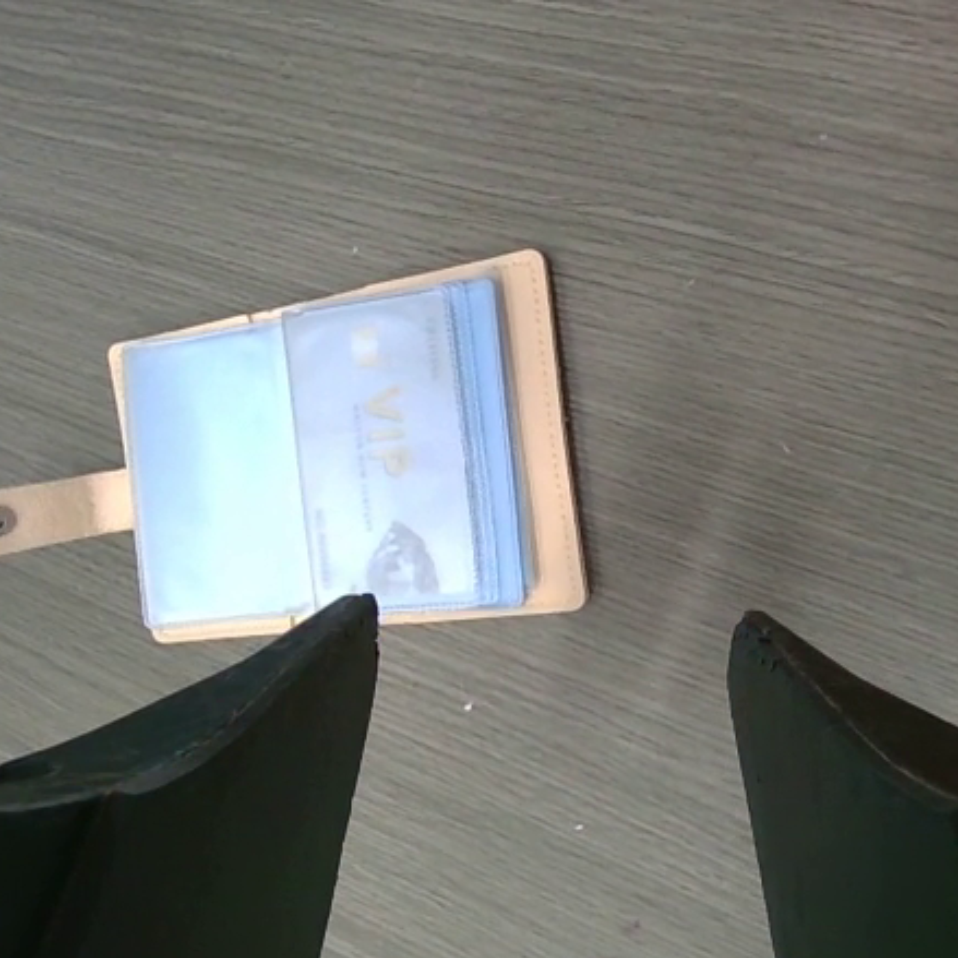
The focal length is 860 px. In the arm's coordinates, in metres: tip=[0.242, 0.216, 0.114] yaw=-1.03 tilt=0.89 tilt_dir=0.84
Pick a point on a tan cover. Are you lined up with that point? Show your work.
Tan cover: at (5, 522)
Spot straight below the gripper: (669, 574)
Gap right in the picture: about -0.211 m
Gap up in the picture: about 0.010 m
Picture right, in the arm's axes = (cos(yaw), sin(yaw)) = (cos(-1.03), sin(-1.03)) = (0.515, -0.857)
Picture up, in the arm's axes = (-sin(yaw), cos(yaw)) = (0.857, 0.515)
Move = gap right * picture right + gap up * picture up = -0.211 * (0.515, -0.857) + 0.010 * (0.857, 0.515) = (-0.100, 0.186) m
Goal = tip + move = (0.242, 0.216) + (-0.100, 0.186) = (0.142, 0.402) m
Distance to move = sqrt((-0.100)^2 + 0.186^2) = 0.211 m
Lined up (within 0.02 m)? 0.211 >= 0.02, so no
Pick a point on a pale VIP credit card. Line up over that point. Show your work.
Pale VIP credit card: at (374, 369)
Spot straight below the gripper: (669, 574)
Gap right in the picture: about -0.087 m
Gap up in the picture: about 0.058 m
Picture right, in the arm's axes = (cos(yaw), sin(yaw)) = (cos(-1.03), sin(-1.03)) = (0.515, -0.857)
Picture up, in the arm's axes = (-sin(yaw), cos(yaw)) = (0.857, 0.515)
Move = gap right * picture right + gap up * picture up = -0.087 * (0.515, -0.857) + 0.058 * (0.857, 0.515) = (0.005, 0.104) m
Goal = tip + move = (0.242, 0.216) + (0.005, 0.104) = (0.247, 0.320) m
Distance to move = sqrt(0.005^2 + 0.104^2) = 0.104 m
Lined up before moving (within 0.02 m)? 0.104 >= 0.02, so no
